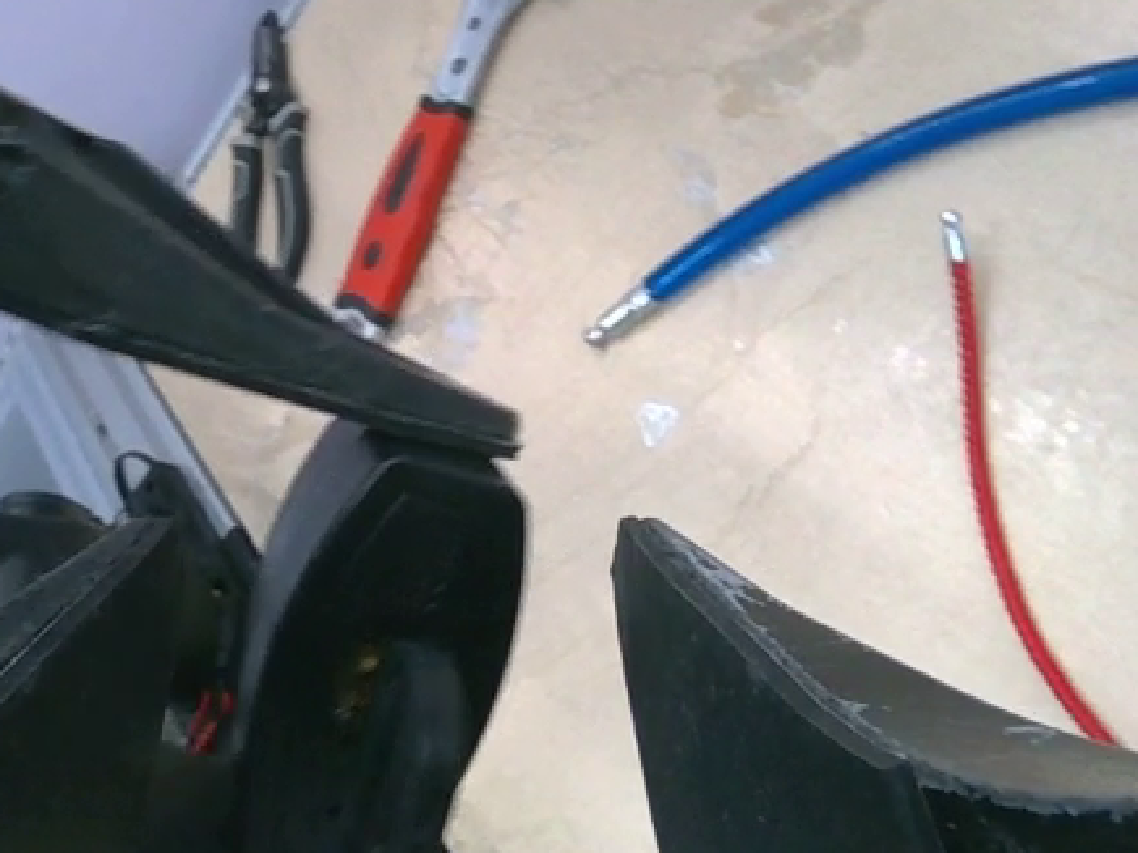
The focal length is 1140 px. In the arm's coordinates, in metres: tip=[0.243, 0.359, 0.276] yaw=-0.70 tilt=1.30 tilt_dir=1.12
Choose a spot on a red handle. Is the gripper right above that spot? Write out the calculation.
Red handle: at (412, 192)
Where the gripper would land: (390, 554)
Error right in the image ≈ -0.199 m
Error up in the image ≈ 0.235 m
Image right, in the arm's axes = (cos(yaw), sin(yaw)) = (cos(-0.70), sin(-0.70)) = (0.765, -0.644)
Image up, in the arm's axes = (-sin(yaw), cos(yaw)) = (0.644, 0.765)
Move = error right × image right + error up × image up = -0.199 × (0.765, -0.644) + 0.235 × (0.644, 0.765) = (-0.001, 0.308) m
New position = tip + move = (0.243, 0.359) + (-0.001, 0.308) = (0.242, 0.667) m
Length of the move = √((-0.001)² + 0.308²) = 0.308 m
Lined up (within 0.02 m)? 0.308 ≥ 0.02, so no
